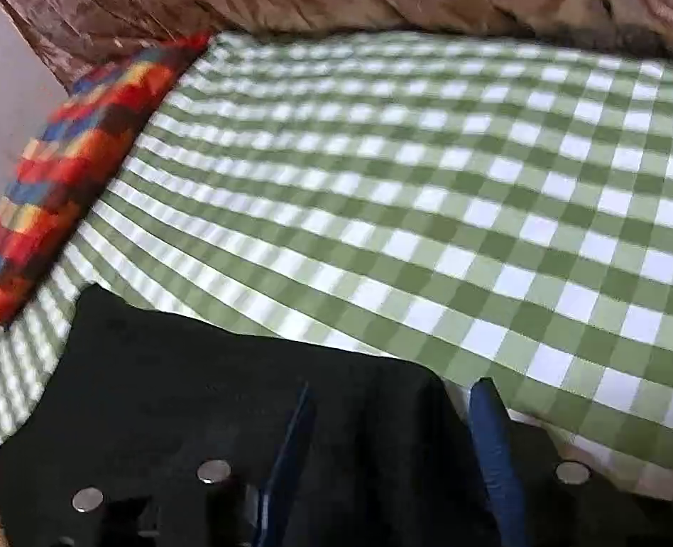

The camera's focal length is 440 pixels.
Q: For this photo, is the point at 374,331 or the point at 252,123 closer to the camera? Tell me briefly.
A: The point at 374,331 is the nearer one.
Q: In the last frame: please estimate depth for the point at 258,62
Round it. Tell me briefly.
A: I'd estimate 0.42 metres.
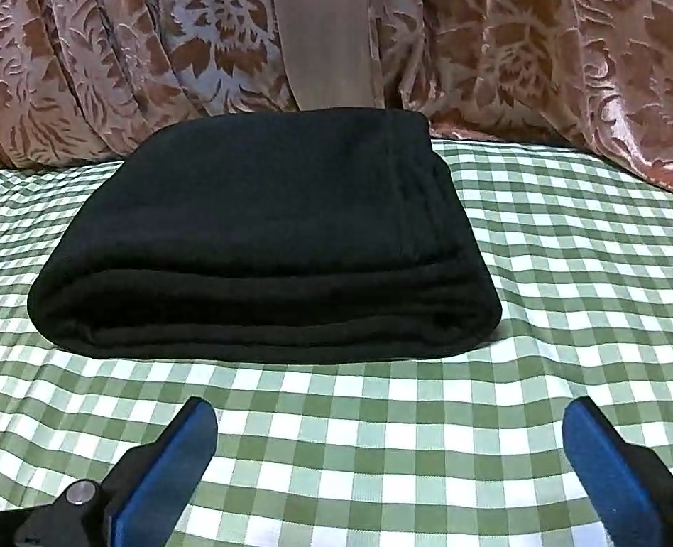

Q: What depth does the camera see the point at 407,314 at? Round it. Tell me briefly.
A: 0.23 metres from the camera.
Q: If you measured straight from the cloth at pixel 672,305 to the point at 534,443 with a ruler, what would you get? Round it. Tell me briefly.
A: It comes to 0.17 metres.
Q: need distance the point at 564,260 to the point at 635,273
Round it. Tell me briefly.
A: It's about 0.06 metres.
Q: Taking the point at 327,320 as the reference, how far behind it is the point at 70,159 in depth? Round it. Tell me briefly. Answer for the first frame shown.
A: Around 0.22 metres deeper.
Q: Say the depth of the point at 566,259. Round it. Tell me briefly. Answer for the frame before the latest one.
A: That's 0.17 metres.
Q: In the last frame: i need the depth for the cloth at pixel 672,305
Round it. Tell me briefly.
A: It's roughly 0.25 metres from the lens.
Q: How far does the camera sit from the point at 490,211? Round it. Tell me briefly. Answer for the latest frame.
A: Its depth is about 0.35 metres.
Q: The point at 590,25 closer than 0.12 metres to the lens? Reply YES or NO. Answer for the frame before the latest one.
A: NO.
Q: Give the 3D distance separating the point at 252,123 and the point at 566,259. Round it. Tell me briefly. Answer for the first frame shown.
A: I get 0.29 metres.
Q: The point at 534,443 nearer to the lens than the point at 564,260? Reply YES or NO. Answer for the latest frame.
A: YES.
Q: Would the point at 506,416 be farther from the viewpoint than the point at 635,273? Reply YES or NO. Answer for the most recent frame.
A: NO.
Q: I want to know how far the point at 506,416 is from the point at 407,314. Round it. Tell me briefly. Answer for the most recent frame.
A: 0.08 metres or so.
